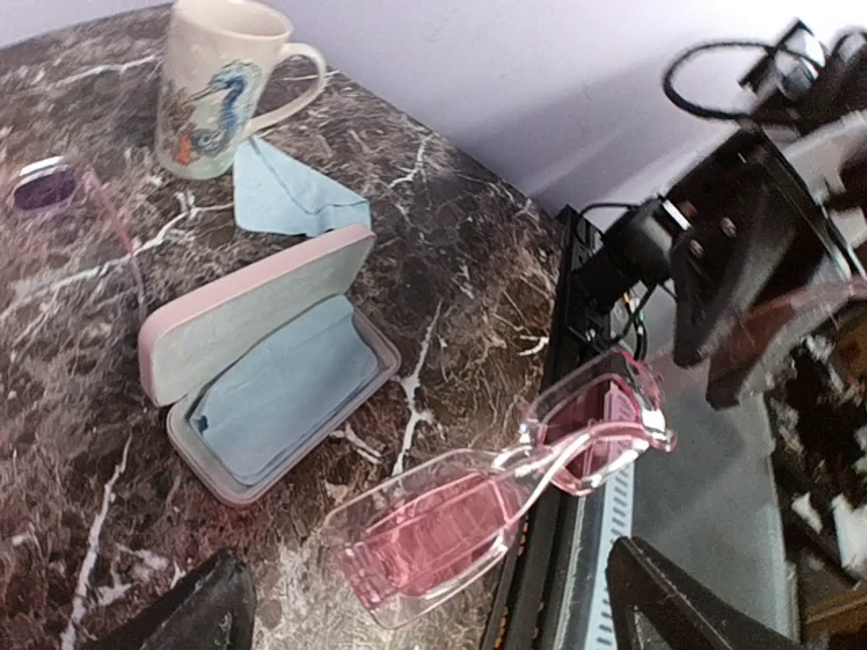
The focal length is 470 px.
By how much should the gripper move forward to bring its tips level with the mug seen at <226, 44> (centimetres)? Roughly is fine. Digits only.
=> 25
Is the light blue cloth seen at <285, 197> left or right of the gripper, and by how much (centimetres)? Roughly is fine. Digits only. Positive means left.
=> 13
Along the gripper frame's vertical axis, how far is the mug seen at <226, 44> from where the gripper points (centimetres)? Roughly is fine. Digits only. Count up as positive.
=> 16
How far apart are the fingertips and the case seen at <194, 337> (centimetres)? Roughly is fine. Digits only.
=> 17
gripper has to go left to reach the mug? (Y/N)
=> Y
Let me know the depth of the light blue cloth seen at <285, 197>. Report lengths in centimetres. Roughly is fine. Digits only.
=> 39
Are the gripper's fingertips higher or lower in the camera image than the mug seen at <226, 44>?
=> lower
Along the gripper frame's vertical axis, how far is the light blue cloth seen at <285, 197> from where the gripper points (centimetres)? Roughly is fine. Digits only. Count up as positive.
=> 3
